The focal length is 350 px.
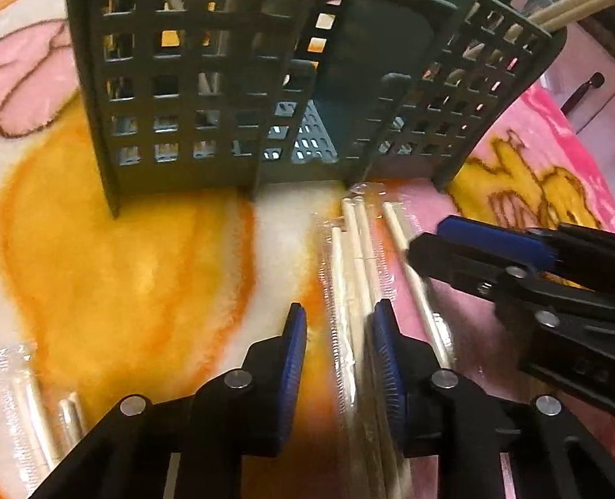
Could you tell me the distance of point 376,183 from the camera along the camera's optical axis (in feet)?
0.56

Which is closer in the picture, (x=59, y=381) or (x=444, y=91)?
(x=59, y=381)

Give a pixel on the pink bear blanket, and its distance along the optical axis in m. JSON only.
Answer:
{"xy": [52, 242], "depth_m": 0.110}

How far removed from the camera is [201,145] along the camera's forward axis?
0.12m

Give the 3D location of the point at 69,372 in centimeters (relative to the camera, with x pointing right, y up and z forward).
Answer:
(-8.2, -4.3, 9.3)

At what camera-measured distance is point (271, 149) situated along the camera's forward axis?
137 millimetres

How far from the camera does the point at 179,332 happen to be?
0.11m

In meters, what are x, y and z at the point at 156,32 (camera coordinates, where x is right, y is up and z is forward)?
(-0.041, 0.056, 0.072)

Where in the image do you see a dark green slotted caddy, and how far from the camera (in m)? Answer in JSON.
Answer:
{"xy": [199, 63], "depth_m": 0.086}

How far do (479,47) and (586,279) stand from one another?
11.3 cm

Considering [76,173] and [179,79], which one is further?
[76,173]

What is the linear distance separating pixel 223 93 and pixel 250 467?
0.12 metres

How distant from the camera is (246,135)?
0.389 ft

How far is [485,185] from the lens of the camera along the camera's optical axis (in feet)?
0.67

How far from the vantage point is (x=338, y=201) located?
0.16m

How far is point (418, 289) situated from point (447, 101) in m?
0.08

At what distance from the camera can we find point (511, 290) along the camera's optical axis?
10.2 cm

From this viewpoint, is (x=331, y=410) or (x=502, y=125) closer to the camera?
(x=331, y=410)
